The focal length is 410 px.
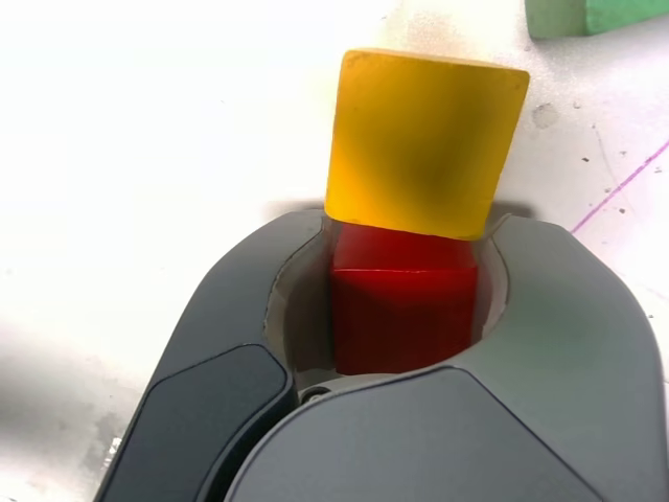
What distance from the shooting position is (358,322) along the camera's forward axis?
11.3cm

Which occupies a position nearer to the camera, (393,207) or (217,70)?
(393,207)

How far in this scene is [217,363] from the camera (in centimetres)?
7.2

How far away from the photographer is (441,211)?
3.92 inches

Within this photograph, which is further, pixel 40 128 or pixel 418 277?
pixel 40 128

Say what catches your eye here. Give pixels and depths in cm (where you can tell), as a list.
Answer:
- green cube [595, 16]
- red cube [402, 298]: 10.8 cm
- yellow cube [423, 141]: 9.4 cm

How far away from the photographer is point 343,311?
112 millimetres

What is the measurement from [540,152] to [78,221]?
0.567 ft

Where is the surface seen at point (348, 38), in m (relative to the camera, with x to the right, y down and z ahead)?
(0.005, -0.063, 0.120)

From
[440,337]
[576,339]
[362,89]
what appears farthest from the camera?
[440,337]

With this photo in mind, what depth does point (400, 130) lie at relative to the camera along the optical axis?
3.68 inches

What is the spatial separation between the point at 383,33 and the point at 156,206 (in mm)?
101

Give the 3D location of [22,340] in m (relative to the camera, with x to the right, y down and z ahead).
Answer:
(-0.154, 0.044, 0.201)

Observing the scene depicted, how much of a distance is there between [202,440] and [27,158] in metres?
0.148

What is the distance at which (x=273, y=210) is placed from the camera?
15.0 centimetres

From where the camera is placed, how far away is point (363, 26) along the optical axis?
11.8 cm

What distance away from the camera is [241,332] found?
7.8 cm

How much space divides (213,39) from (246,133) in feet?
0.097
